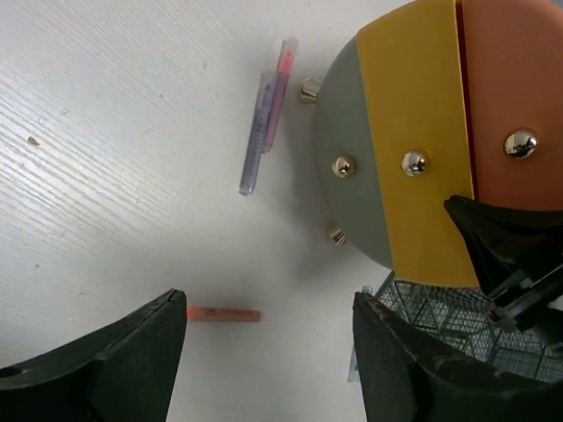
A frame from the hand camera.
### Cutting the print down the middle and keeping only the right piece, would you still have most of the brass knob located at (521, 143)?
yes

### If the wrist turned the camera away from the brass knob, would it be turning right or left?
left

